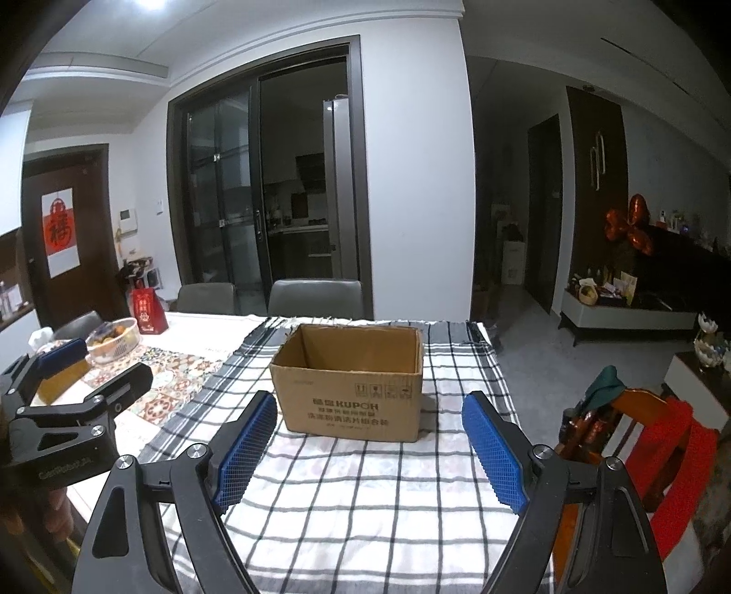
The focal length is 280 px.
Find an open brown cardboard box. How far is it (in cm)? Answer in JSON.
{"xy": [352, 389], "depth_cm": 39.6}
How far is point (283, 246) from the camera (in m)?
3.640
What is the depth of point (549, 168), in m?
2.220
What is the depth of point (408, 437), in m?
0.428
